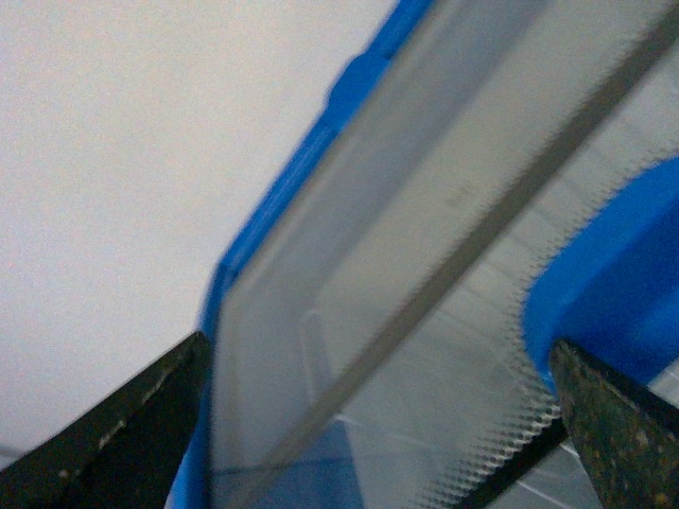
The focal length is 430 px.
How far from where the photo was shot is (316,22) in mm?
389

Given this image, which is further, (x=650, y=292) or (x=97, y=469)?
(x=650, y=292)

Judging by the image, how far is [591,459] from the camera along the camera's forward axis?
0.275ft

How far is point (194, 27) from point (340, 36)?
0.131m

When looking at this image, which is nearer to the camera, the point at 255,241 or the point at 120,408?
the point at 120,408

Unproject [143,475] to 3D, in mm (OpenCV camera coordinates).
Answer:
(-34, 38, 74)

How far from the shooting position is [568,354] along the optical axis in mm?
91

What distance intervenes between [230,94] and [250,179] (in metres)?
0.085

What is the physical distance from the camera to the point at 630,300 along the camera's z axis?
9.4cm

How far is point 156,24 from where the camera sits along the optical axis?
368mm

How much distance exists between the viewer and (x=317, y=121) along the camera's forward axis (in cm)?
41.7

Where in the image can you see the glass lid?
(424,244)

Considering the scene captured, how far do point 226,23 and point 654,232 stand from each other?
392 millimetres

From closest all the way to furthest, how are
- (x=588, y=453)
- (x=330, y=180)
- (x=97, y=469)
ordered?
(x=97, y=469) < (x=588, y=453) < (x=330, y=180)

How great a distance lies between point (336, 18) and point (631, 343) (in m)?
0.387

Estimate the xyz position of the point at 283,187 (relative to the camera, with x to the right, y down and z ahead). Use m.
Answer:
(-0.056, -0.074, 0.425)

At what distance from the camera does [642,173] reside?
0.093 metres

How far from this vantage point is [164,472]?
0.081m
